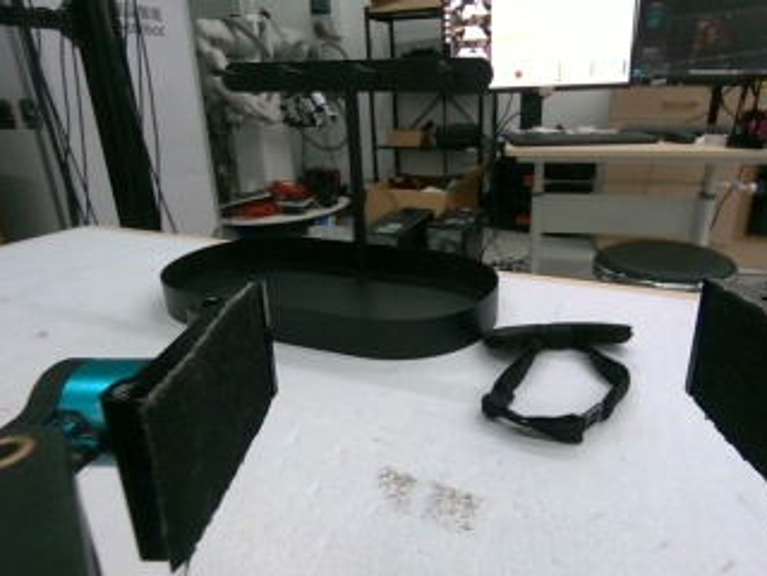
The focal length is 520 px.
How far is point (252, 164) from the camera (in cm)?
310.5
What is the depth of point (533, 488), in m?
0.24
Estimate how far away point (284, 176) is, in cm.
323.8
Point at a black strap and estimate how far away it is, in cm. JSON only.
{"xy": [533, 337], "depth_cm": 35.1}
